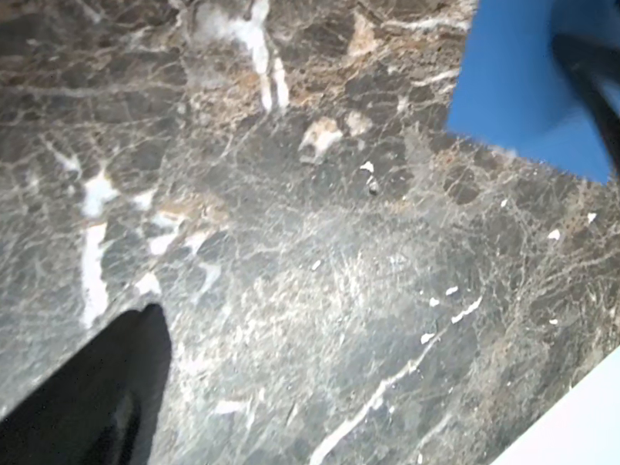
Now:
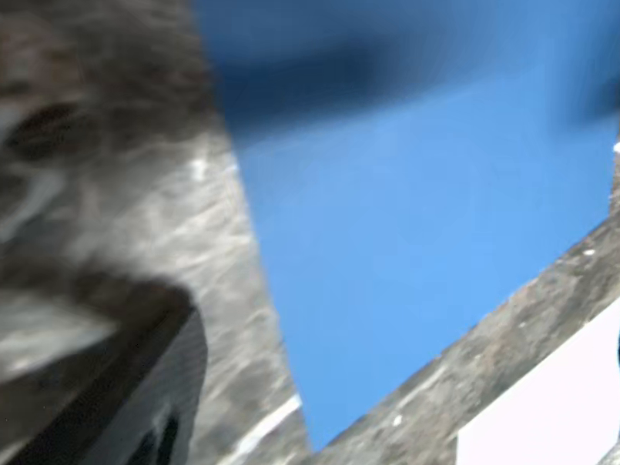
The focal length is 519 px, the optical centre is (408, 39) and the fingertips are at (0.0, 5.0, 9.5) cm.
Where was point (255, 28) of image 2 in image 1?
[302, 183]
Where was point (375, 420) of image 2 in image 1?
[402, 455]
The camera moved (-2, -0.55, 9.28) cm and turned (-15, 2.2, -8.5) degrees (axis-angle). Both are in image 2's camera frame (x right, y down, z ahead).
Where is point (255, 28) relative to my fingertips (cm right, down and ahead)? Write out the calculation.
Match in image 1: (302, 183)
Lens distortion: small, but non-square pixels can throw off triangulation
Depth by eye ≈ 8.7 cm
Right of the camera = (x − centre x) × depth ÷ focal length = (255 − 408) × 8.7 ÷ 519 = -2.6 cm
Down from the camera = (y − centre y) × depth ÷ focal length = (28 − 39) × 8.7 ÷ 519 = -0.2 cm
Offset = (right, down, depth) − fingertips = (-2.6, -0.2, 8.7) − (0.0, 5.0, 9.5) = (-2.6, -5.2, -0.8) cm
Between the fingers? no
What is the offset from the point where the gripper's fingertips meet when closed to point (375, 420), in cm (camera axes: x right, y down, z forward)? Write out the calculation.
Match in image 1: (402, 455)
Lens distortion: small
Corrected for the turn = (402, 455) rotated by (15, -2.2, 8.5) degrees = (341, 262)
Shift in y = 262 − 420 = -158 px
Pixels from centre = 262 − 39 = 223 px
Depth = (focal length × move down − pixels from centre × move ahead) ÷ shift = (519 × (-0.55) − 223 × 9.28) ÷ (-158) = (-285.45 − 2069.44) ÷ (-158) = -2354.89 ÷ (-158) = 14.9 cm
Right of the camera ≈ -1.0 cm
Down from the camera ≈ 10.3 cm
Offset = (right, down, depth) − fingertips = (-1.0, 10.3, 14.9) − (0.0, 5.0, 9.5) = (-1.0, 5.3, 5.4) cm
Between the fingers? no
